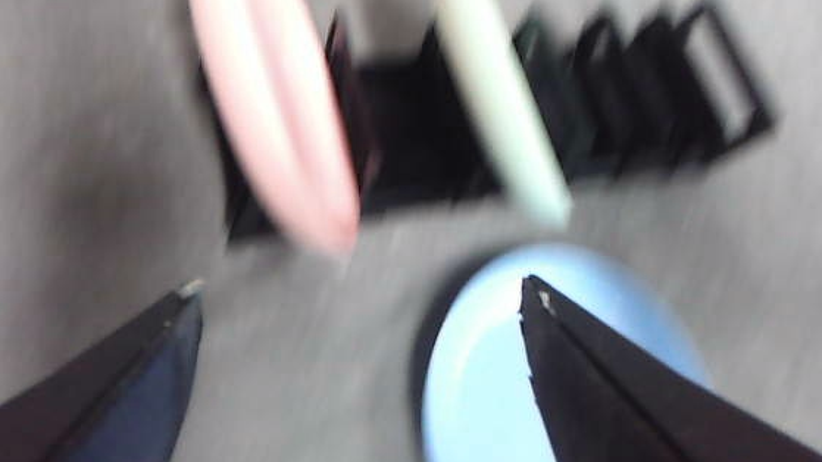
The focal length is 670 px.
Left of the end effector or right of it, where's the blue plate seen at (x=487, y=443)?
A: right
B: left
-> A: right
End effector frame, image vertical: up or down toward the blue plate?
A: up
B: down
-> B: down
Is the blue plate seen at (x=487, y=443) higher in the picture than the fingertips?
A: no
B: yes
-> A: no
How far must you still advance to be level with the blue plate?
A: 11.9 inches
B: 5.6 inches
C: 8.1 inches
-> C: 8.1 inches
